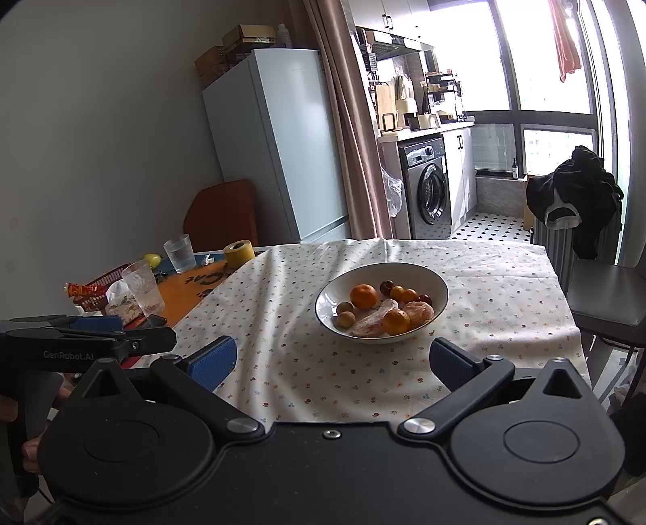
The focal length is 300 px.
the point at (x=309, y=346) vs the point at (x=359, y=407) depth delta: 0.12 m.
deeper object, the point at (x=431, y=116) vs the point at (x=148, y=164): The point at (x=431, y=116).
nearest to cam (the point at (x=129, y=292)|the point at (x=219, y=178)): The point at (x=129, y=292).
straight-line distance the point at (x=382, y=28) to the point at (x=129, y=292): 2.18 m.
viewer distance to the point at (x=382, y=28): 1.61 m.
